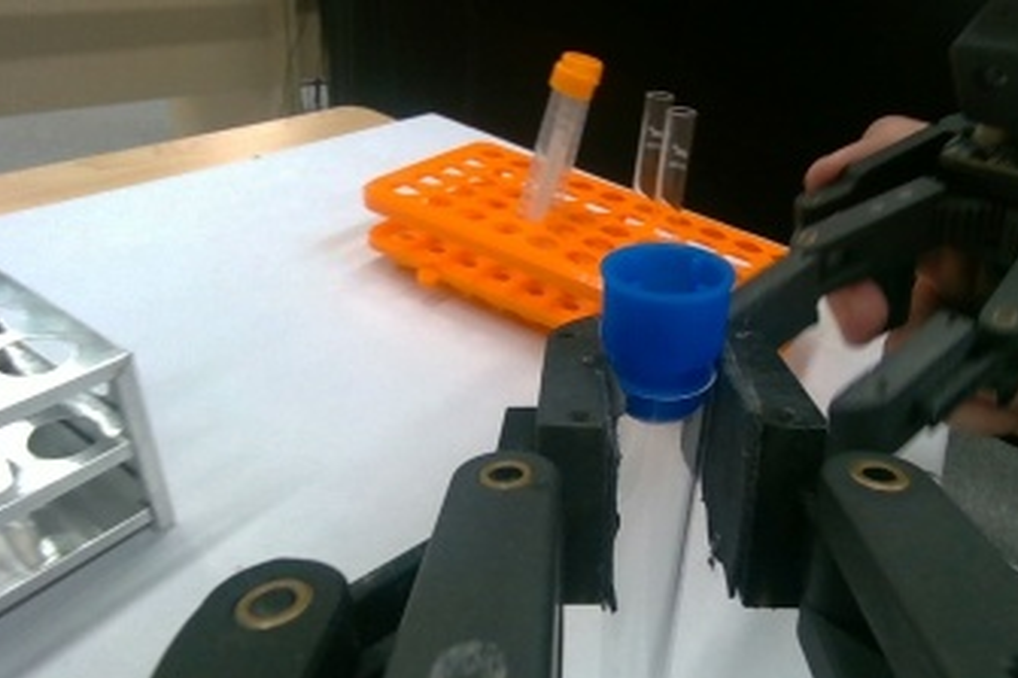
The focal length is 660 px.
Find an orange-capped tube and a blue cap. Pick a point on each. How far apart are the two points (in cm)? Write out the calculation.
Orange-capped tube: at (575, 71), depth ≈ 32.0 cm
Blue cap: at (670, 345), depth ≈ 9.0 cm
Offset in the image plane ≈ 14.1 cm
Depth offset = 32.0 - 9.0 = 23.0 cm
Total distance = √(offset in the image plane² + depth offset²) = √(14.1² + 23.0²) = 27.0 cm
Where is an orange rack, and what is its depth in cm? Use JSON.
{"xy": [457, 235], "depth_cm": 34.9}
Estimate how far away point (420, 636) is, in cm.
5.1
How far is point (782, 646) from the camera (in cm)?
23.4
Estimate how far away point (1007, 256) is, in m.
0.193
